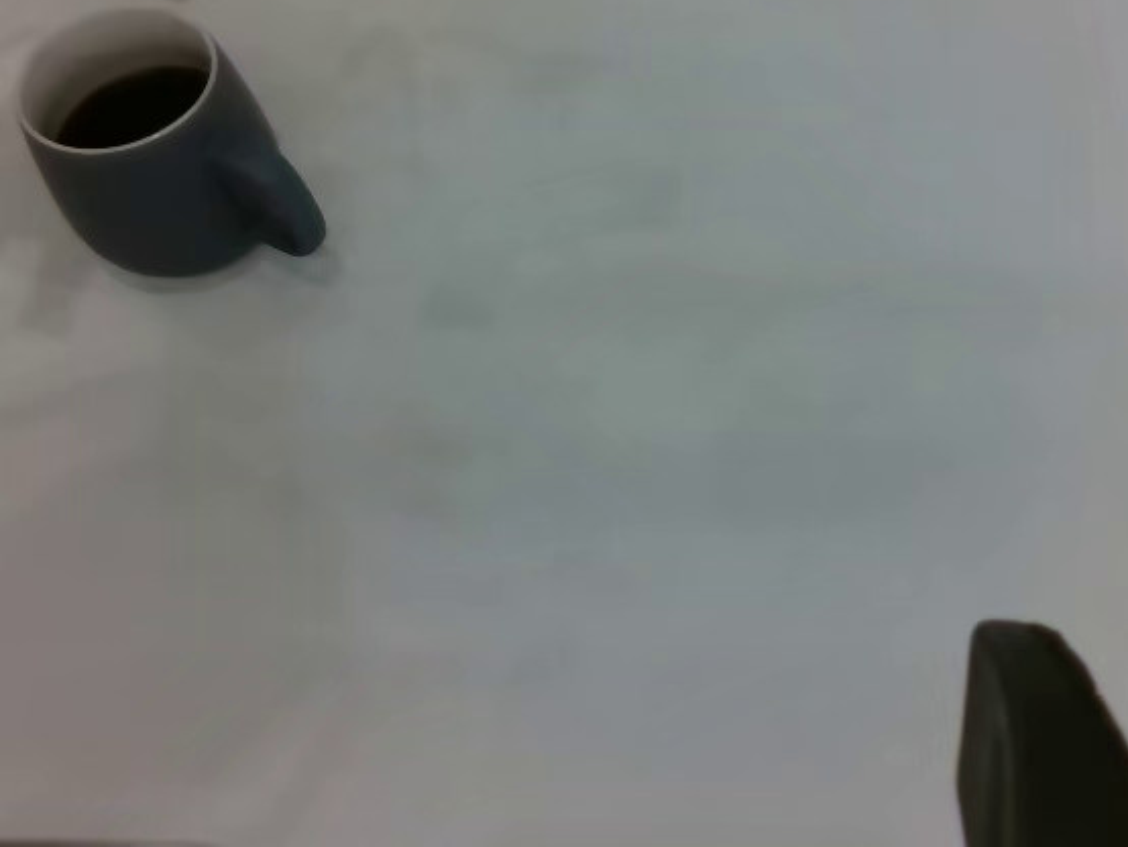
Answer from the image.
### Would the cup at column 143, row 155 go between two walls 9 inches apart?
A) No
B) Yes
B

